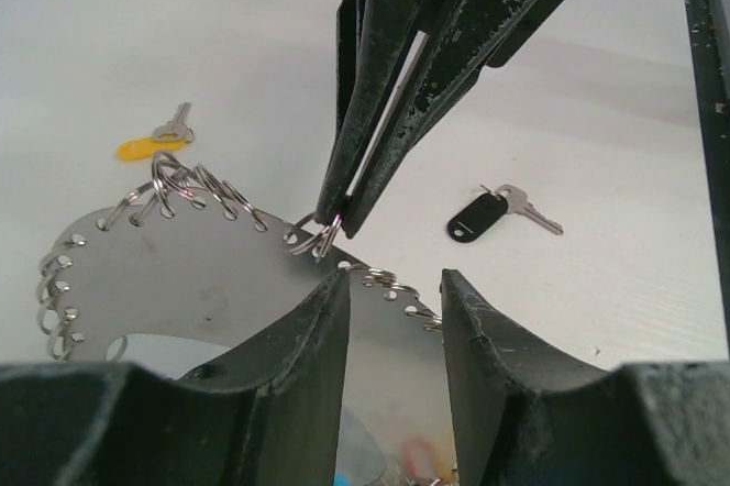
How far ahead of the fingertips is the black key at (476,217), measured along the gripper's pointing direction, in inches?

4.7 in.

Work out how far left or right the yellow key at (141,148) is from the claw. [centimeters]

18.7 cm to the left.

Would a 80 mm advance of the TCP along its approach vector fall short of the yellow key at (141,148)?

Yes.

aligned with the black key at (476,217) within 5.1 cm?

No.

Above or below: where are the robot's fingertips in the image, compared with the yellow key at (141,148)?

Below.

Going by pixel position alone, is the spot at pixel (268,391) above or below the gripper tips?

Below.

